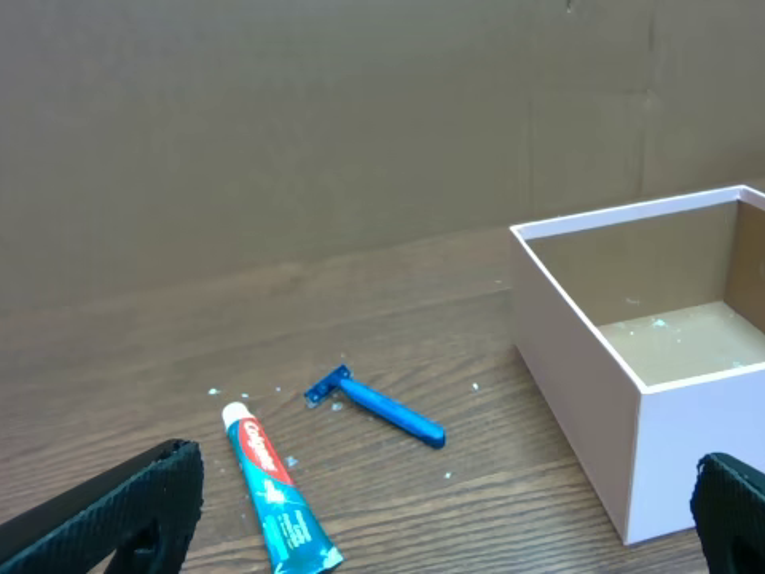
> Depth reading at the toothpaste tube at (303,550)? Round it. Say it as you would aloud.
twenty-seven centimetres
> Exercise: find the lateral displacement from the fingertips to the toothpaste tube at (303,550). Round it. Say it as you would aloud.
seven centimetres to the left
